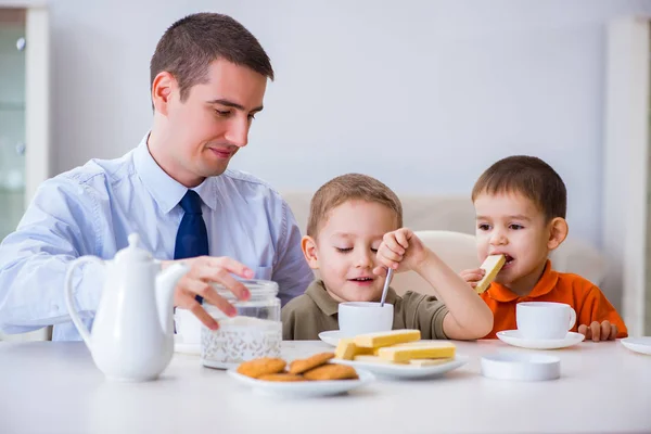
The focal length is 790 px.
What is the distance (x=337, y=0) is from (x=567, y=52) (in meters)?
1.09

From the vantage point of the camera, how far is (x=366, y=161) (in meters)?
3.48

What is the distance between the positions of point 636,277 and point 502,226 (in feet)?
5.74

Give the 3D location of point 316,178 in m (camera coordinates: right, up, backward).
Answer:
(-0.04, 0.17, -3.42)

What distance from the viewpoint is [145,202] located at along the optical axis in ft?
6.03

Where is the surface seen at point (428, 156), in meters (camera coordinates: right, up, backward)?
(0.46, 0.27, -3.51)

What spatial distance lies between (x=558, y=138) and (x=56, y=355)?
2.85 metres

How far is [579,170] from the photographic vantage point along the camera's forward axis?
3605 millimetres

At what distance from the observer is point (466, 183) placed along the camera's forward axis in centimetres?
352

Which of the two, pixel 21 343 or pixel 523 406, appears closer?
pixel 523 406

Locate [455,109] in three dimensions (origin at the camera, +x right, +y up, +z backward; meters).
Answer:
(0.58, 0.48, -3.53)

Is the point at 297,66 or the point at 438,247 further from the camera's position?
the point at 297,66

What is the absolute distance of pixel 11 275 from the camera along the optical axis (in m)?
1.39

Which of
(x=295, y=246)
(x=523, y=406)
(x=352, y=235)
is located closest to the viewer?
(x=523, y=406)

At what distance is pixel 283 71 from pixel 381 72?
1.42ft

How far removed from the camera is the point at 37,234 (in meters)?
1.55

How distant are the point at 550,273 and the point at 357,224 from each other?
57 centimetres

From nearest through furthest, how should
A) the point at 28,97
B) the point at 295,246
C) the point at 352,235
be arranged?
the point at 352,235
the point at 295,246
the point at 28,97

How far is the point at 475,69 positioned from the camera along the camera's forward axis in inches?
139

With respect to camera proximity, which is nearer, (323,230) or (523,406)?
(523,406)

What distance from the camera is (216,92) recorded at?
1754 mm

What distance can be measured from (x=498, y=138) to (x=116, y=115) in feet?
5.50

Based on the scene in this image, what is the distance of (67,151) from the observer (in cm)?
331
